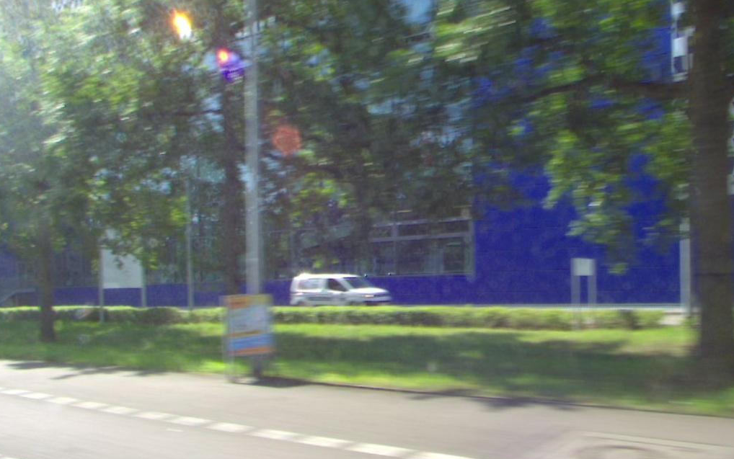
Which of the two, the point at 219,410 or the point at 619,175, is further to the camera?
the point at 619,175

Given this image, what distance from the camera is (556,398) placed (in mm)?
8062

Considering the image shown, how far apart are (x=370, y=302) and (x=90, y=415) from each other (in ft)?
66.2

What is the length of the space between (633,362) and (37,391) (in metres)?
10.3

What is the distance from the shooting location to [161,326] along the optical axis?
27361mm

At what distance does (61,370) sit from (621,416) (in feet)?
33.5

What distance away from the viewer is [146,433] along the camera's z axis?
749 centimetres

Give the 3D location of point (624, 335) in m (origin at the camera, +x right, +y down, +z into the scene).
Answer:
(6.54, 2.57, 17.42)

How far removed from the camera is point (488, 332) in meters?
19.7

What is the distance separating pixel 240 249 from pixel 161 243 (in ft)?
19.7

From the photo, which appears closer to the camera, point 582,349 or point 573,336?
point 582,349

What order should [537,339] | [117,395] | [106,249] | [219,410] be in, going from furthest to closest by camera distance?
[106,249], [537,339], [117,395], [219,410]

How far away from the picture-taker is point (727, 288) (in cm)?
875

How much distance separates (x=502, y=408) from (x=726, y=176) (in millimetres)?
4148

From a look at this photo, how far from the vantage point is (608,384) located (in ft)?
31.1

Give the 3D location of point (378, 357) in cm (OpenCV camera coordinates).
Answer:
(25, 258, 1475)

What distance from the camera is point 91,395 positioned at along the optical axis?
1008cm

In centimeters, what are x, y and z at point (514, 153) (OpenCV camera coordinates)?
(325, -158, 1556)

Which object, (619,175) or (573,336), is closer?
(619,175)

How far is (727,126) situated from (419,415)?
5.28 meters

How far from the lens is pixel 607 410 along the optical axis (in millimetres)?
7242

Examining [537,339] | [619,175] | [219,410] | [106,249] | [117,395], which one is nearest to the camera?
[219,410]

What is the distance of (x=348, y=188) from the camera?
19.0 m
